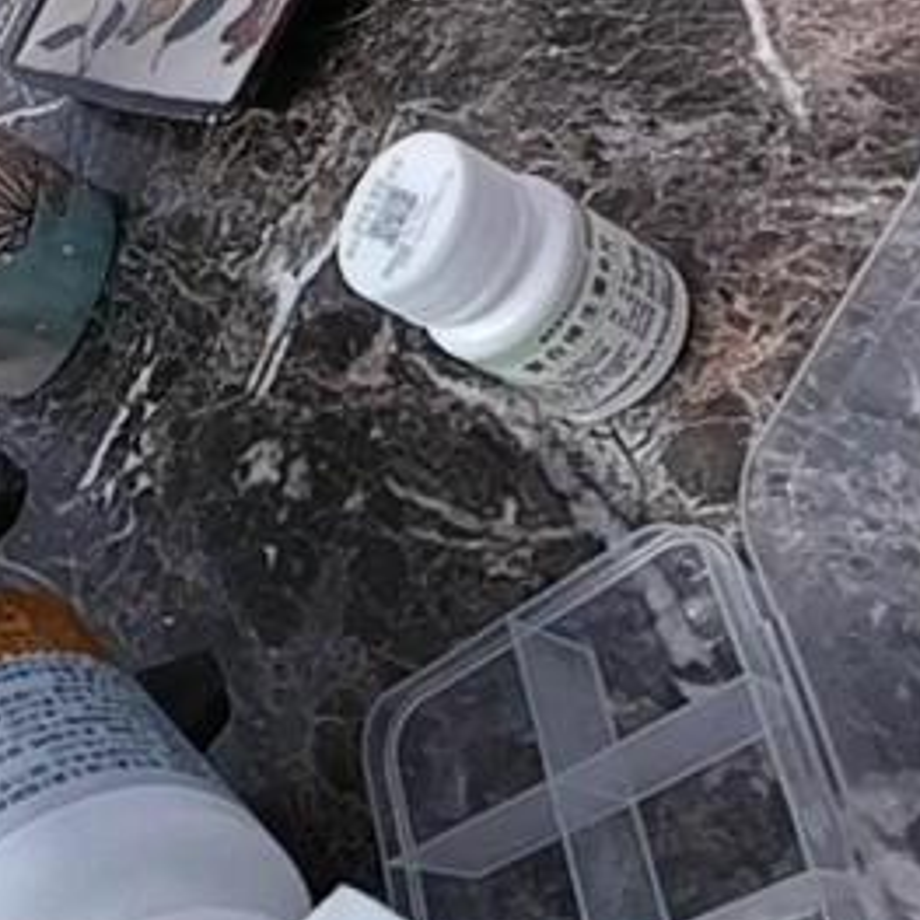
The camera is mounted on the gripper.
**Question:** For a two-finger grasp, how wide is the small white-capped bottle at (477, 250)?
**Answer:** around 27 mm

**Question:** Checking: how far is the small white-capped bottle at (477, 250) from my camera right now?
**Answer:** around 153 mm

